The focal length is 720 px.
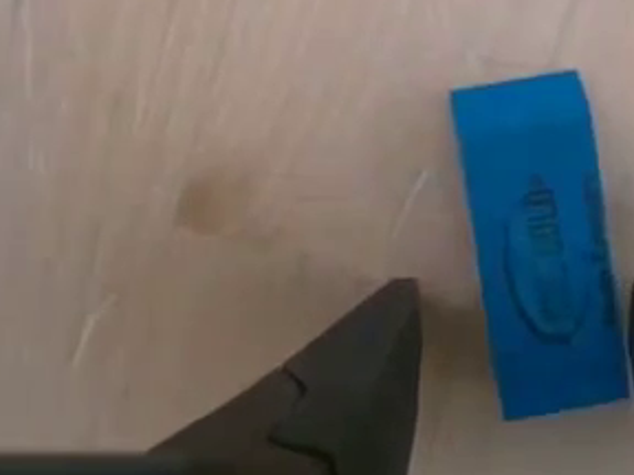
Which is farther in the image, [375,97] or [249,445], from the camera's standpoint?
[375,97]

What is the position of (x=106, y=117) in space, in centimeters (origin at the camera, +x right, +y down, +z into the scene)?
(-2.9, -1.7, 10.9)

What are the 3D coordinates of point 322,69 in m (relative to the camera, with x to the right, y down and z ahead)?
(0.001, -0.024, 0.104)

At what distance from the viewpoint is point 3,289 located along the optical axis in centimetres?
11.4

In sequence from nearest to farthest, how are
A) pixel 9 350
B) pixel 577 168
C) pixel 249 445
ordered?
pixel 249 445 < pixel 577 168 < pixel 9 350

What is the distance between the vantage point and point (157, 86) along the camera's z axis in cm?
10.8

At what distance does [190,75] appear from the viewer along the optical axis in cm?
10.7

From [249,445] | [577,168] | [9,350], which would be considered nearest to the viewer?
[249,445]

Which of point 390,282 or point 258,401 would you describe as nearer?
point 258,401

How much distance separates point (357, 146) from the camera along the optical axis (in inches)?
4.14

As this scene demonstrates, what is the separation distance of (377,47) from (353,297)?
0.037 meters

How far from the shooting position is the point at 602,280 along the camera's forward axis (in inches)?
3.78

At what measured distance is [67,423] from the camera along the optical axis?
11.6 centimetres

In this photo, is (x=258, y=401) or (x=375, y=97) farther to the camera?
(x=375, y=97)

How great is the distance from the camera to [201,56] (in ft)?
0.349

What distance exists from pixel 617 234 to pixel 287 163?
50 mm

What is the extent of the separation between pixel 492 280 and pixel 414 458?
3.2 cm

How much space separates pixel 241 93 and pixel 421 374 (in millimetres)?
49

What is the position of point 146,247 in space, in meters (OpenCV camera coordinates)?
(-0.024, 0.001, 0.111)

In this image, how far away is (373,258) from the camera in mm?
107

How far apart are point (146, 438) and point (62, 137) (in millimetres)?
46

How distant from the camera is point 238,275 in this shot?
0.360 ft
